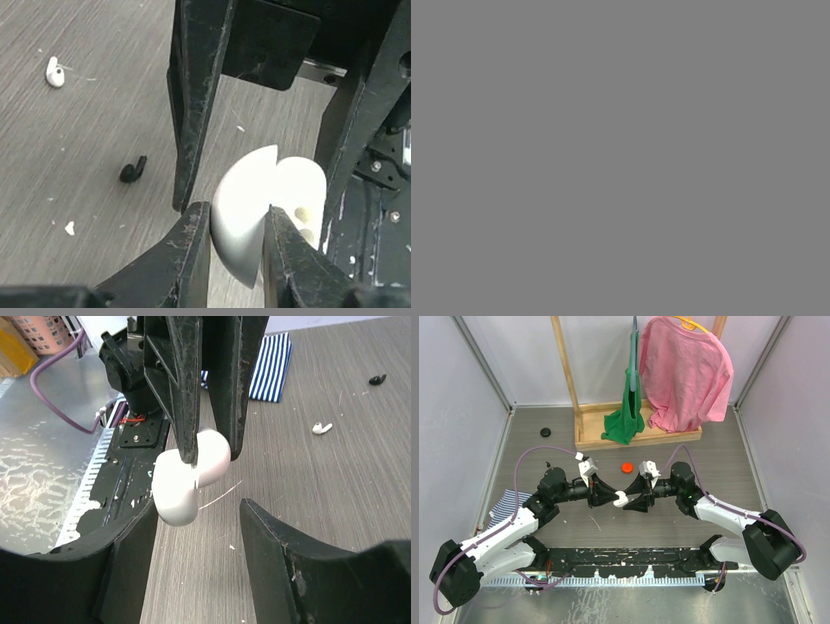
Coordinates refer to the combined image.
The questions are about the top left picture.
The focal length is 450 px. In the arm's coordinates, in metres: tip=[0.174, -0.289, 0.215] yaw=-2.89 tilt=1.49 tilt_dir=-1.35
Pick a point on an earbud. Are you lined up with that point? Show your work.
Earbud: at (53, 71)
Spot straight below the gripper: (233, 213)
Gap right in the picture ≈ -0.101 m
Gap up in the picture ≈ 0.209 m
Picture right, in the arm's axes = (cos(yaw), sin(yaw)) = (cos(-2.89), sin(-2.89)) = (-0.969, -0.249)
Picture up, in the arm's axes = (-sin(yaw), cos(yaw)) = (0.249, -0.969)
Move = gap right × picture right + gap up × picture up = -0.101 × (-0.969, -0.249) + 0.209 × (0.249, -0.969) = (0.150, -0.177) m
New position = tip + move = (0.174, -0.289) + (0.150, -0.177) = (0.324, -0.466) m
Distance to move = √(0.150² + (-0.177)²) = 0.232 m
Lined up (within 0.02 m)? 0.232 ≥ 0.02, so no
